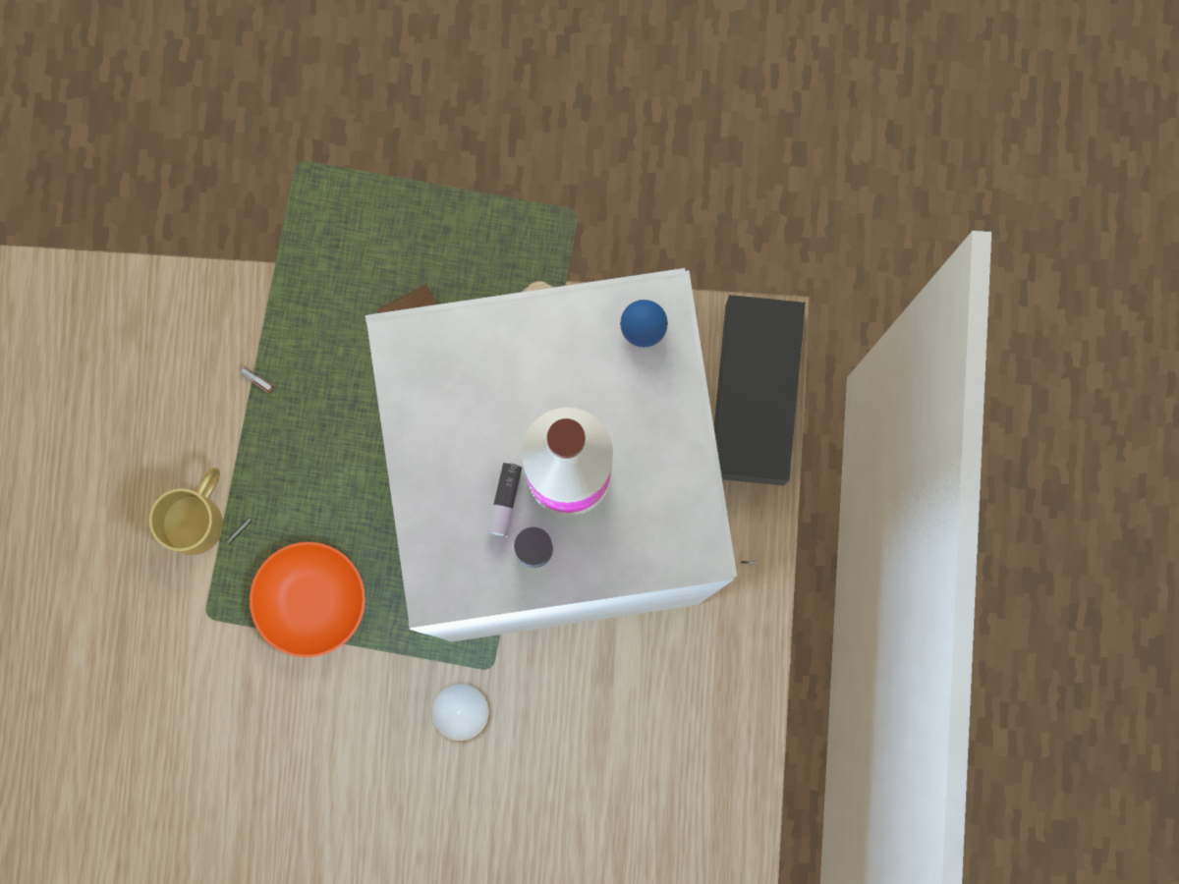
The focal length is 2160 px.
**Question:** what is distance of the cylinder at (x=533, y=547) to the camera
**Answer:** 6.3 feet.

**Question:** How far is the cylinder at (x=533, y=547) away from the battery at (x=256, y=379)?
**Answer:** 2.6 feet.

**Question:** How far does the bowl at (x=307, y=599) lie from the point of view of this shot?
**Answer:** 8.5 feet.

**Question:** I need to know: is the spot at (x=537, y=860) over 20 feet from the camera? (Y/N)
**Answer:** N.

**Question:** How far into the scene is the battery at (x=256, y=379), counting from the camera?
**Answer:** 8.6 feet.

